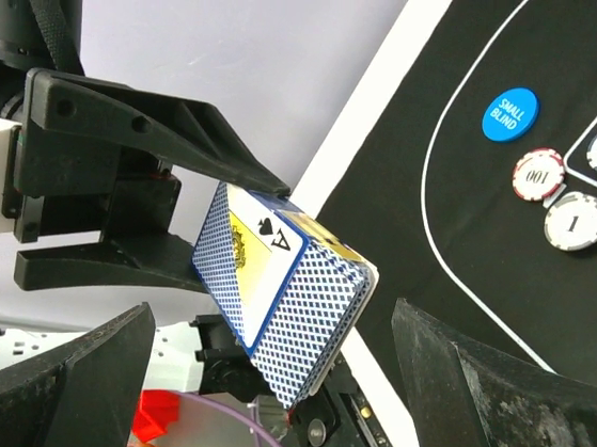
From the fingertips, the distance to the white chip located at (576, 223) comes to 26.9 cm.
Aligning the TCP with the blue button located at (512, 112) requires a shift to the right.
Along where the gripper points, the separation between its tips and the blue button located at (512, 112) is 26.2 cm.
